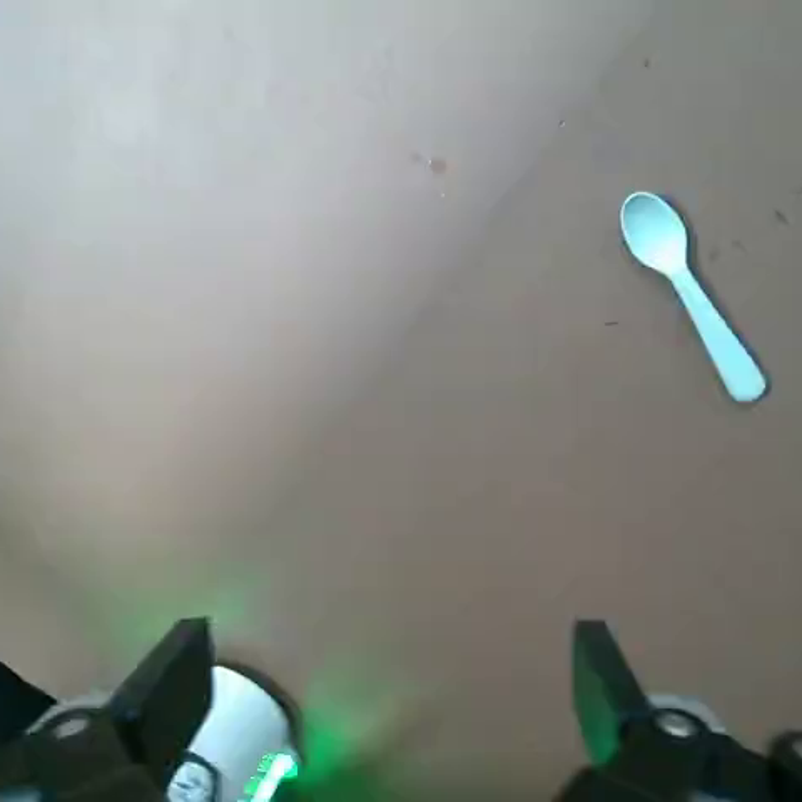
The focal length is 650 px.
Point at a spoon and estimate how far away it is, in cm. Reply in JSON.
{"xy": [655, 233], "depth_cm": 40.9}
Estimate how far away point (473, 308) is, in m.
0.459
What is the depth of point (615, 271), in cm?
42.6
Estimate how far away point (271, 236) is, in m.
0.474
